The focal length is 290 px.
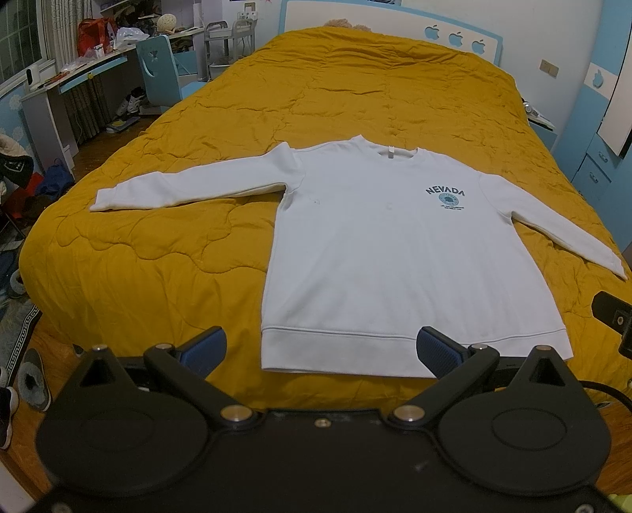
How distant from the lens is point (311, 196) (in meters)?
0.52

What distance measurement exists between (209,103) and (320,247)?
2.307 ft

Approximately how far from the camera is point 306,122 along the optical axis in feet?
2.46

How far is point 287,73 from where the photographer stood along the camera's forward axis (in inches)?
43.48

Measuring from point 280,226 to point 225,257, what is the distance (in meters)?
0.10

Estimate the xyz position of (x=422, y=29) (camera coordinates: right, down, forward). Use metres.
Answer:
(0.636, -1.447, 1.356)

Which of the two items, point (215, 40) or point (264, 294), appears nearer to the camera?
point (264, 294)

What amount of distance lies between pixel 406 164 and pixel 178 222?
1.614 ft

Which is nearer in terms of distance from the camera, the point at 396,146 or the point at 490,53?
the point at 396,146

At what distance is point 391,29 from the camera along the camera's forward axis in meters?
1.40

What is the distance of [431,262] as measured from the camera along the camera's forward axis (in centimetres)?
42.9

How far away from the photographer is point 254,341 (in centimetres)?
32.4

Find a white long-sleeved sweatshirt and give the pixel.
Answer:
[379,252]

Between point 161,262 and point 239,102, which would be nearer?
point 161,262

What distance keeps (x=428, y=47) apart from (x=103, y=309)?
1.82 m

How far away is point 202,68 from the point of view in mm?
1469

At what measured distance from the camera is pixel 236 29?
4.228 ft

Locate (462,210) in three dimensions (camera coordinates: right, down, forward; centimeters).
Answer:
(28.0, -9.4, 53.3)
